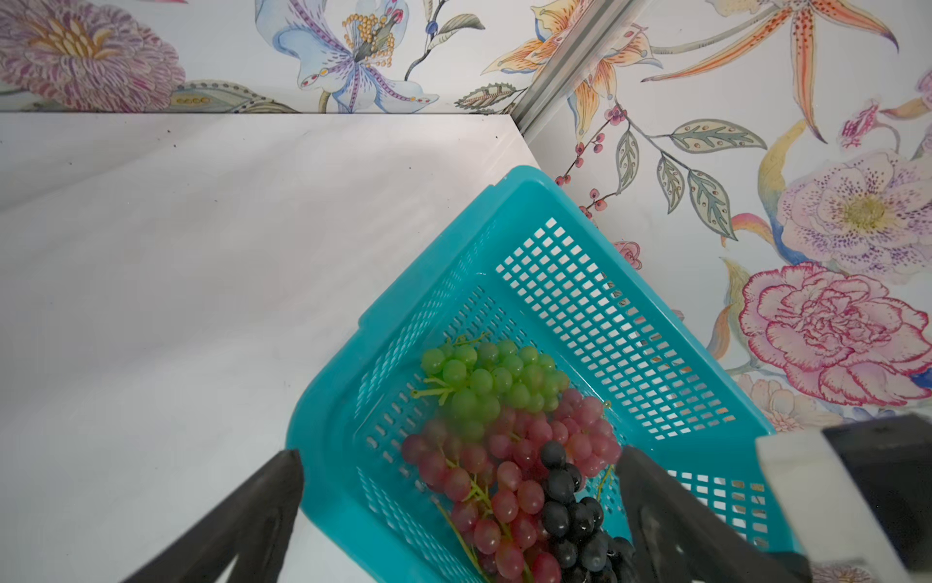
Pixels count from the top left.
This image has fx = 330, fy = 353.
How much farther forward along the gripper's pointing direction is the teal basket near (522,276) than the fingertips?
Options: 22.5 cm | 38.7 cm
22.5 cm
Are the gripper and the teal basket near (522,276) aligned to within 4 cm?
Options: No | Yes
No
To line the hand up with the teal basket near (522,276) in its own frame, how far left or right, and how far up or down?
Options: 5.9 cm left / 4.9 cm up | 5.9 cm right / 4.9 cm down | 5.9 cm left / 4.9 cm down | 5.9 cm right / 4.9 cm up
5.9 cm right / 4.9 cm down
